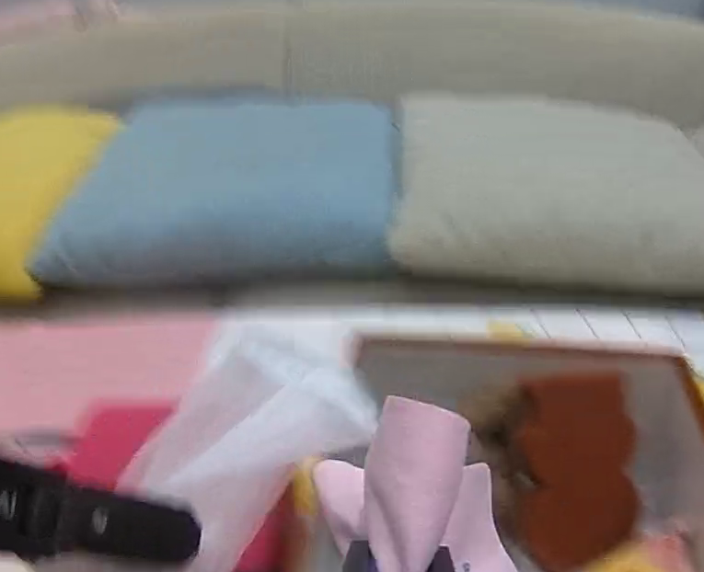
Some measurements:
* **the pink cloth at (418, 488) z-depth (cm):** 12.9
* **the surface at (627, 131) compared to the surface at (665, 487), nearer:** surface at (665, 487)
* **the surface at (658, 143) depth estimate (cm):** 84.5
